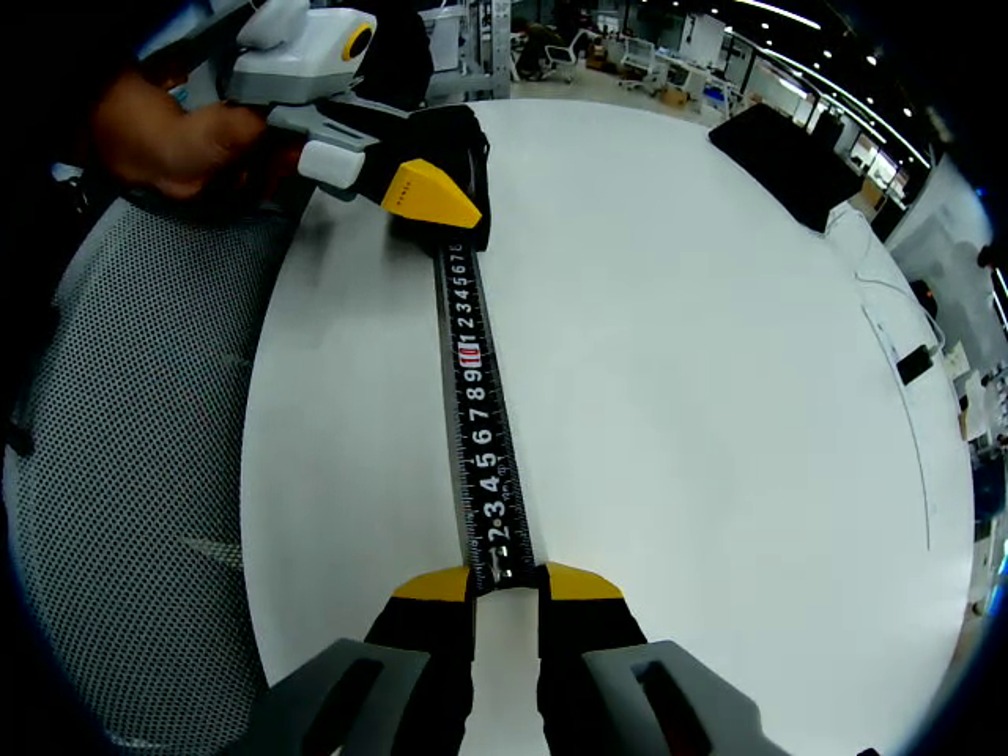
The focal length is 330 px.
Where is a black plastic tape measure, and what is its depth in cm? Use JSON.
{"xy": [489, 489], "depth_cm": 11.7}
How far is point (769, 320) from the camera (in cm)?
18.1
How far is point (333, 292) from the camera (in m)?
0.188
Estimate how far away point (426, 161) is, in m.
0.136
